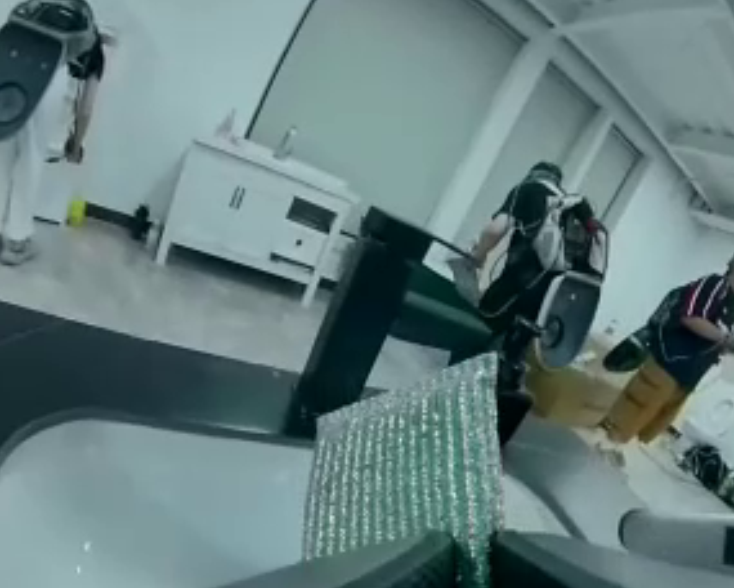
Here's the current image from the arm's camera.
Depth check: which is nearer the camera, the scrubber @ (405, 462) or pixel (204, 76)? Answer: The scrubber @ (405, 462).
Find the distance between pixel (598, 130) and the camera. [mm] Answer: 3039 mm.
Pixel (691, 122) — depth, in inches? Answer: 105.9 in.
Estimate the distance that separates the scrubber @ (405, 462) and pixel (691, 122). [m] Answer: 4.213 m.
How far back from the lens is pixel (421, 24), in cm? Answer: 264.2 cm.
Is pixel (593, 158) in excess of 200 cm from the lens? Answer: Yes.
